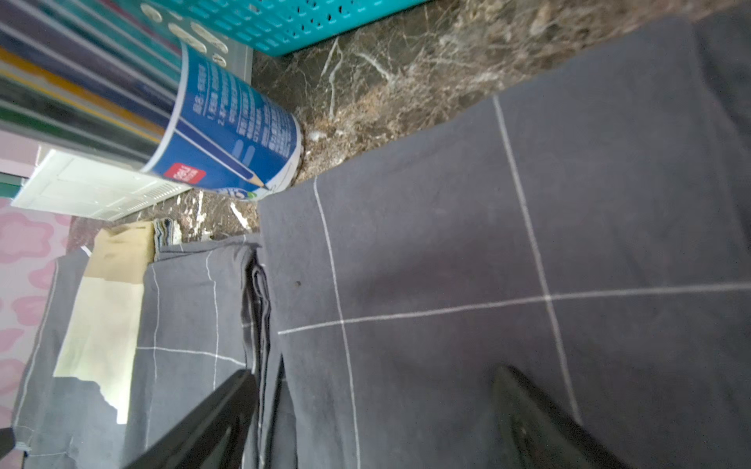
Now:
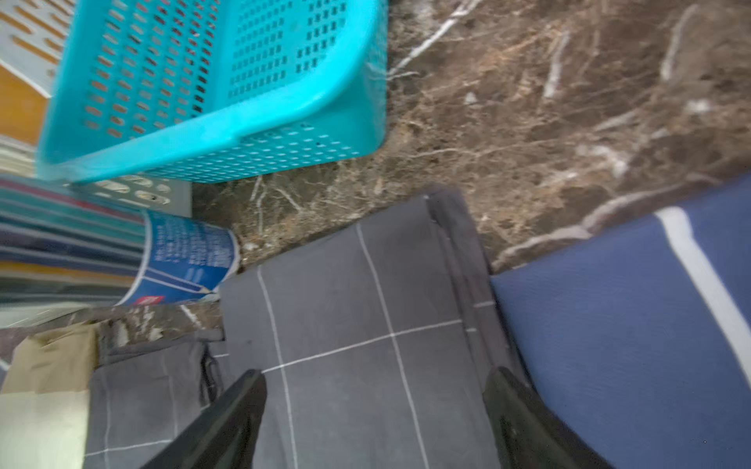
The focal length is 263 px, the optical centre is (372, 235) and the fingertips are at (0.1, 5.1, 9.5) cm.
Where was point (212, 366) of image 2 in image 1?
[259, 277]
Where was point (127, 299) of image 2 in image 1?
[158, 160]
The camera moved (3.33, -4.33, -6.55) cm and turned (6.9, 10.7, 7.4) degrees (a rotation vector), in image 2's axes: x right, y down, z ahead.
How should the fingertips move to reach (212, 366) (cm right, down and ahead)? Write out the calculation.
Match in image 1: (259, 277)
Lens distortion: small, but non-square pixels can throw off triangulation
Depth ≈ 20.6 cm
Right of the camera ≈ -12.5 cm
Down from the camera ≈ 9.6 cm
Offset = (right, down, depth) − fingertips = (-12.5, 9.6, 20.6) − (0.1, 5.1, 9.5) = (-12.6, 4.5, 11.1) cm
Would the fingertips close on that exact spot? no
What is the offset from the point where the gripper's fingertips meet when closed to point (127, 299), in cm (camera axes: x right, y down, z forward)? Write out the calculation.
Match in image 1: (158, 160)
Lens distortion: small, but non-square pixels can throw off triangulation
Depth ≈ 17.1 cm
Right of the camera ≈ -15.9 cm
Down from the camera ≈ 3.9 cm
Offset = (right, down, depth) − fingertips = (-15.9, 3.9, 17.1) − (0.1, 5.1, 9.5) = (-16.0, -1.2, 7.6) cm
Would the fingertips close on that exact spot? no
